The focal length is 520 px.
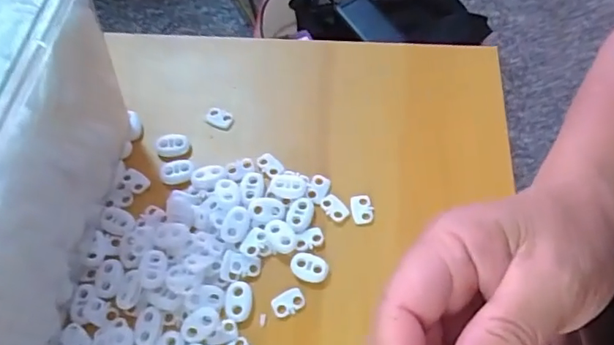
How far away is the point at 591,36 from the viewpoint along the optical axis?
3.452 ft

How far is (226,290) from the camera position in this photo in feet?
0.99

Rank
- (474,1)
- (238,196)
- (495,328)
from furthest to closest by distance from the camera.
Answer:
1. (474,1)
2. (238,196)
3. (495,328)

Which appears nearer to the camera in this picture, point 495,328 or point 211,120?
point 495,328

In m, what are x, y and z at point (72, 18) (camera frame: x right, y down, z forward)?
(-0.109, -0.072, 0.247)

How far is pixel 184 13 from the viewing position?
1.15 metres

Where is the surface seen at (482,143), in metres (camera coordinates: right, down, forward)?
(0.161, -0.027, 0.470)

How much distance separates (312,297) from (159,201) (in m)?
0.12

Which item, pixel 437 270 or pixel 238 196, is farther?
pixel 238 196

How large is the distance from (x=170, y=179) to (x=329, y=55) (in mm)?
154

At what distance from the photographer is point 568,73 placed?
102.0cm

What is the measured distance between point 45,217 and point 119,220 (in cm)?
7.4

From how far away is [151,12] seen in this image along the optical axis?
1.13 metres

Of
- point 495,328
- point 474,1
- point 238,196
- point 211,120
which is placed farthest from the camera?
point 474,1

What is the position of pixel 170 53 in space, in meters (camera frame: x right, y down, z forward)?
(-0.106, -0.093, 0.412)

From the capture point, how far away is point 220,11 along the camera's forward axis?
1149mm

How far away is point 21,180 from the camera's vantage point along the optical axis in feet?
0.75

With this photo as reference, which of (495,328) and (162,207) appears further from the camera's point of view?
(162,207)

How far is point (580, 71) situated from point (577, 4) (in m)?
0.19

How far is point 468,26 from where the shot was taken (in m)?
0.73

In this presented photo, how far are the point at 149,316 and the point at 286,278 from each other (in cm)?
7.8

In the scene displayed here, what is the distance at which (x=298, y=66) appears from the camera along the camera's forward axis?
0.41m

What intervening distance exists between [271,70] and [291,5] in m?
0.40
